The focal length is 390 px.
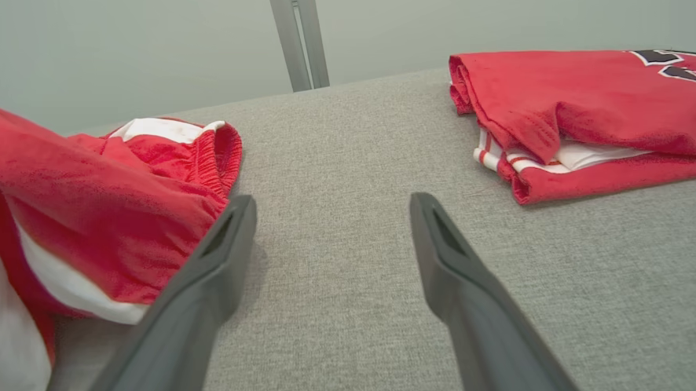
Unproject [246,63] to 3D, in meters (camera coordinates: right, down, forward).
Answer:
(-0.190, -0.247, 0.707)

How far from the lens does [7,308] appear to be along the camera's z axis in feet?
0.527

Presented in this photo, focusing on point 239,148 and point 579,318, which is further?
point 239,148

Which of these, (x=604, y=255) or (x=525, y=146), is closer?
(x=604, y=255)

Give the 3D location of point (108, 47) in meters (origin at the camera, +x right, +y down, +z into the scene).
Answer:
(-0.441, -0.273, 0.668)

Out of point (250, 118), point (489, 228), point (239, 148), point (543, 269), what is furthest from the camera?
point (250, 118)

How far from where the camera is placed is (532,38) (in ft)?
2.339

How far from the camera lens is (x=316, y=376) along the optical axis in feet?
0.593

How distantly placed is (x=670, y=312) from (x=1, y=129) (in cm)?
28.8

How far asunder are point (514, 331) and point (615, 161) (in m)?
0.223

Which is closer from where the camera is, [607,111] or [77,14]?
[607,111]

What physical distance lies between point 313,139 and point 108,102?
618 millimetres

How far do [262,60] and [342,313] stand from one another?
61.1 cm

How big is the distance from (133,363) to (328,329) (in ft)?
0.471

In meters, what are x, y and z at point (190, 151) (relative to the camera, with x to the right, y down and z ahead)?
(-0.120, -0.033, 0.287)

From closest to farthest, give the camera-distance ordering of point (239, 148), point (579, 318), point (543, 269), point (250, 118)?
point (579, 318)
point (543, 269)
point (239, 148)
point (250, 118)

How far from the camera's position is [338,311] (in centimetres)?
20.3

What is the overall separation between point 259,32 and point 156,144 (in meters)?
0.459

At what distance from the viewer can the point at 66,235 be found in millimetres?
155

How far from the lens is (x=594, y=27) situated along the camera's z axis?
706 millimetres

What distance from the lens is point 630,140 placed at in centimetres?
23.5

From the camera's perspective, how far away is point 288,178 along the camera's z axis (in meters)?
0.291

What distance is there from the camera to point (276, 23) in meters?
0.666
